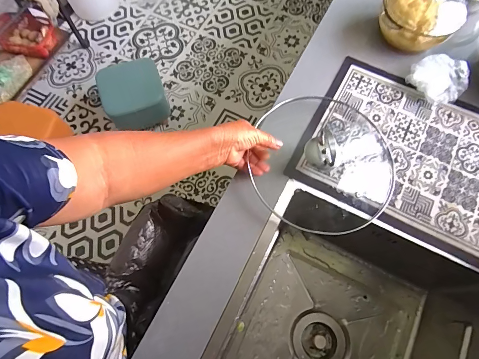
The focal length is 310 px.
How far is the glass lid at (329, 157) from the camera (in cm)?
55.1
